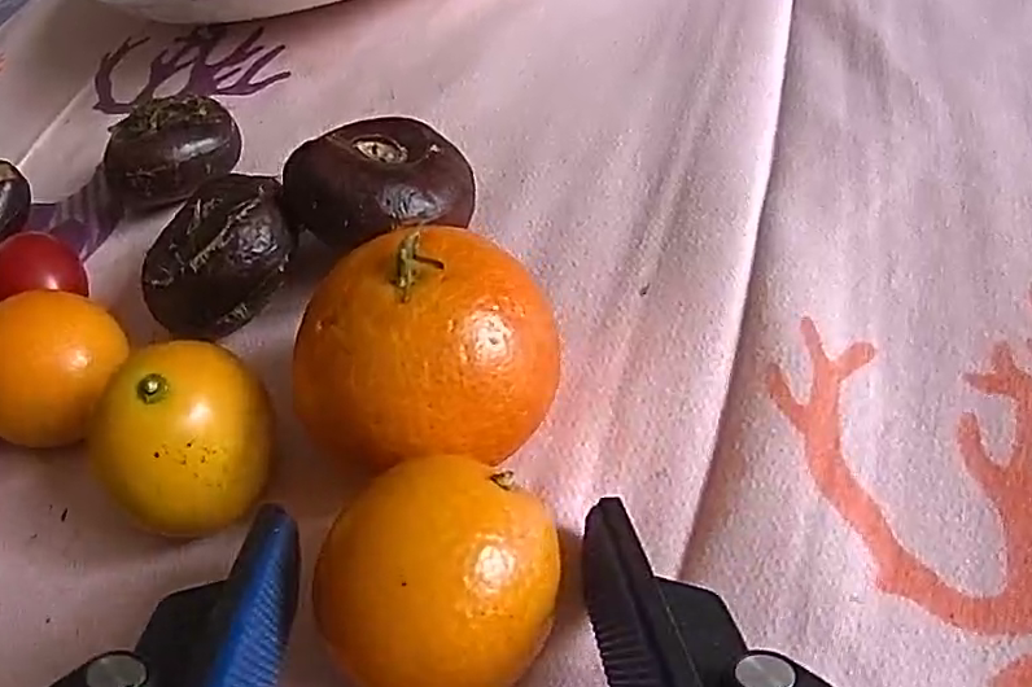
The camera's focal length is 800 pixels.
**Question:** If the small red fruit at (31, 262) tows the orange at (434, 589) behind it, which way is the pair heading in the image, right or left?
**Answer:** left

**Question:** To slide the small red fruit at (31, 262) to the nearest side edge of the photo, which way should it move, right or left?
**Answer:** left

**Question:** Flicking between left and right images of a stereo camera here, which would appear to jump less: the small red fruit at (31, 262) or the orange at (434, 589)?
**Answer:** the small red fruit

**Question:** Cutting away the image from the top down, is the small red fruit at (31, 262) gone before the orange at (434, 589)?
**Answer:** yes

